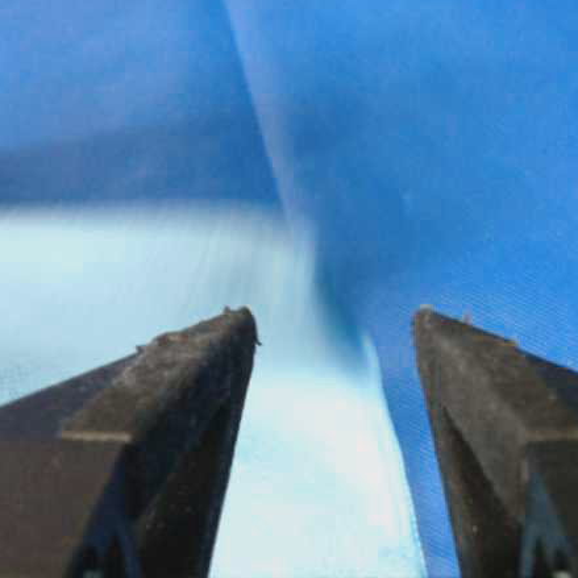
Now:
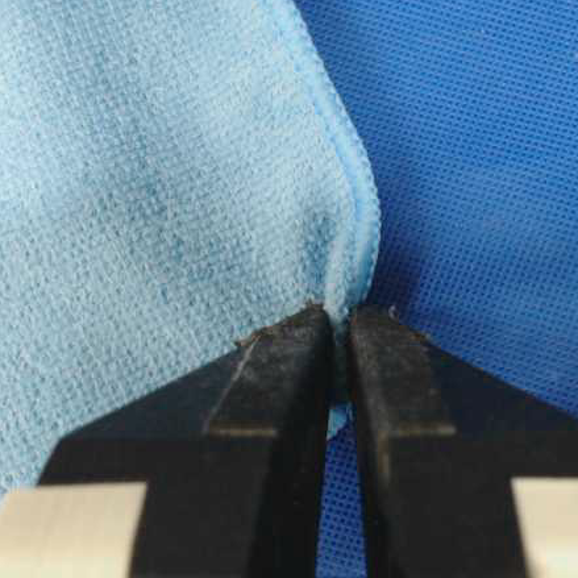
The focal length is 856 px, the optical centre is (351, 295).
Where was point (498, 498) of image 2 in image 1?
on the gripper
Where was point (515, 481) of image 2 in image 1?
on the gripper
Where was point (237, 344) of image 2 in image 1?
moved
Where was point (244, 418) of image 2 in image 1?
on the gripper
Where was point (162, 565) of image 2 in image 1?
on the gripper
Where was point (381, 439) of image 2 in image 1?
on the gripper
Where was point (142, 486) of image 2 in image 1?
on the gripper
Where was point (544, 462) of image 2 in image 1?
on the gripper
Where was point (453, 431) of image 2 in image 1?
on the gripper
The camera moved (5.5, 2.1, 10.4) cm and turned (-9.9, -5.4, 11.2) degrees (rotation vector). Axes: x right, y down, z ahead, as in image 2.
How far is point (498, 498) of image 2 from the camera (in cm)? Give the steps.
Match in image 1: it moves with the camera, so can't triangulate
Depth by eye ~ 7.7 cm
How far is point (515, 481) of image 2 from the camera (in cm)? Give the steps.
Match in image 1: it moves with the camera, so can't triangulate
Depth by eye ~ 7.8 cm
